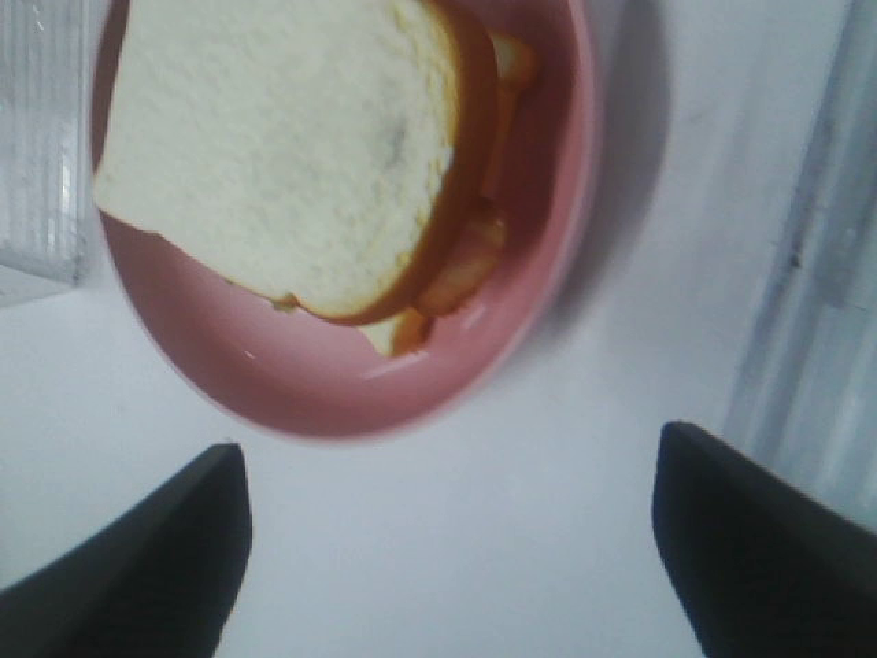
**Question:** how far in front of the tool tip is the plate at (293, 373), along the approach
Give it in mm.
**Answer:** 135 mm.

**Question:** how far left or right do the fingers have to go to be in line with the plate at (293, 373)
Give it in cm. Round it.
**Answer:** 5 cm to the left.

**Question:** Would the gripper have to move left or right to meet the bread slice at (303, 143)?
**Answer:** Left.

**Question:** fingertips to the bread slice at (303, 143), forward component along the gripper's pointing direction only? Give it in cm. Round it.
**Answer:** 9 cm.

